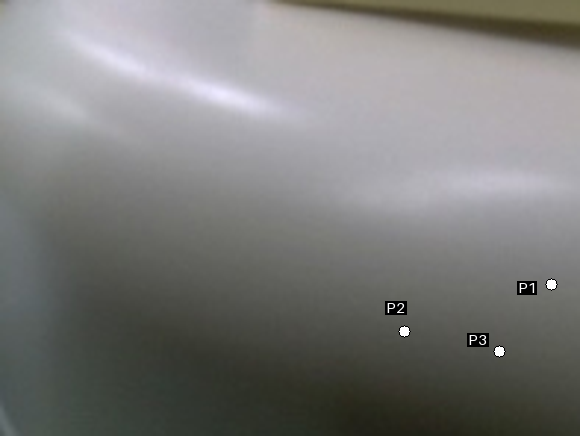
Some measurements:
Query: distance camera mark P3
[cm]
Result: Roughly 4.4 centimeters from the viewpoint.
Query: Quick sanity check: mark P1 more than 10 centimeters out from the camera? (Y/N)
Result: N
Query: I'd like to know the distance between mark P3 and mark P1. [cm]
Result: roughly 0.6 centimeters
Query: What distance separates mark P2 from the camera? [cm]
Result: I'd estimate 4.5 centimeters.
